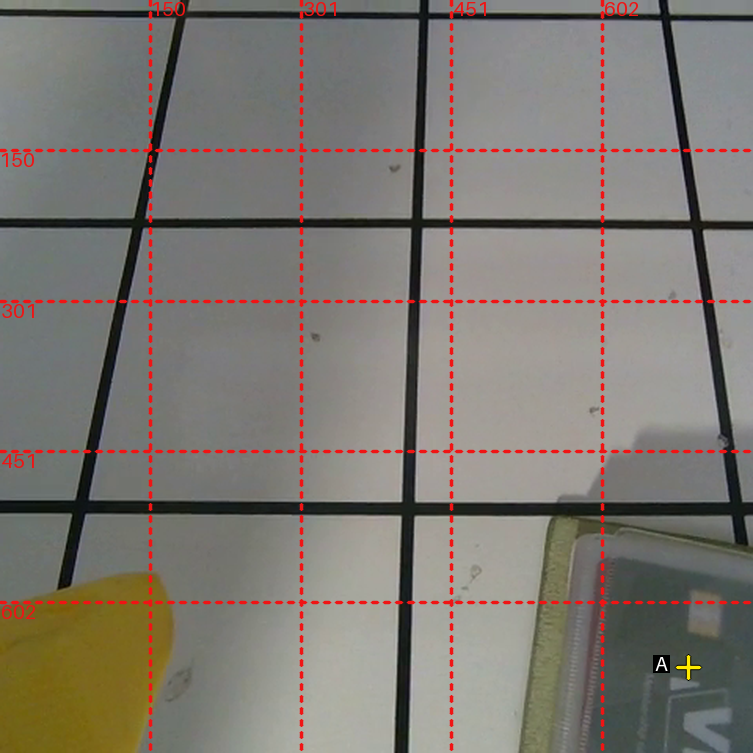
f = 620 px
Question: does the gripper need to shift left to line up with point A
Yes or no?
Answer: No.

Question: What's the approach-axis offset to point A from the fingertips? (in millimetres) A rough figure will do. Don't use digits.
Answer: Forty-nine millimetres.

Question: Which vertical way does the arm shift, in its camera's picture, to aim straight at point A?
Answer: Down.

